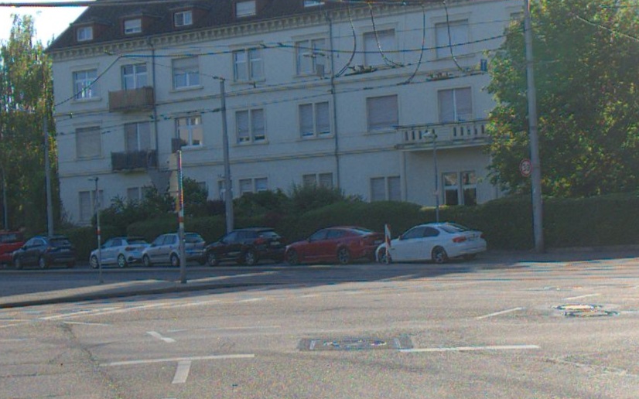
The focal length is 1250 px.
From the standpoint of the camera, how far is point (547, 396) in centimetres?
996

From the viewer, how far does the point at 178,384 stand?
1116cm

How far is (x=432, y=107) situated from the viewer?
226 feet

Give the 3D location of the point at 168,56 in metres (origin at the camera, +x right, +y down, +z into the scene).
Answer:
(-9.35, -8.49, 77.57)

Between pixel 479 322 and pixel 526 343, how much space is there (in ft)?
7.99

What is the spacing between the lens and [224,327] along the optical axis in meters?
16.3

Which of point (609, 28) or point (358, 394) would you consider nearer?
point (358, 394)

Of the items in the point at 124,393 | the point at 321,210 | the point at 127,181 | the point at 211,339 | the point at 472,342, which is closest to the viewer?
the point at 124,393

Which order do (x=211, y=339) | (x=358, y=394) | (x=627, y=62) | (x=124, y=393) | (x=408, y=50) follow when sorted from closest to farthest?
(x=358, y=394) < (x=124, y=393) < (x=211, y=339) < (x=627, y=62) < (x=408, y=50)

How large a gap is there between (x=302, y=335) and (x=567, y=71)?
34.5m

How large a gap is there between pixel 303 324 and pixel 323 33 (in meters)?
56.8

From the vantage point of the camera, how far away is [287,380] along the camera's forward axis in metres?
11.2

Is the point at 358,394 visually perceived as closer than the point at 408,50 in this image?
Yes

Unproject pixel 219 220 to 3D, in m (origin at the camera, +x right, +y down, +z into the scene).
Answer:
(-4.78, 0.96, 59.86)

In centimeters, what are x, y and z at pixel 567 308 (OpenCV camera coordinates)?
(341, 143, 1714)

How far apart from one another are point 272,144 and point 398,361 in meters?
62.0

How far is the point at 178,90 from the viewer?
253ft

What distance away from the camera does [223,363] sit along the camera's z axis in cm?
1246

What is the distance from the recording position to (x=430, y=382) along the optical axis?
10.8 metres

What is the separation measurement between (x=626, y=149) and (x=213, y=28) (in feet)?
108

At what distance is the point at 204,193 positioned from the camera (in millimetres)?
63377

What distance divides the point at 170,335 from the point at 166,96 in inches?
2478
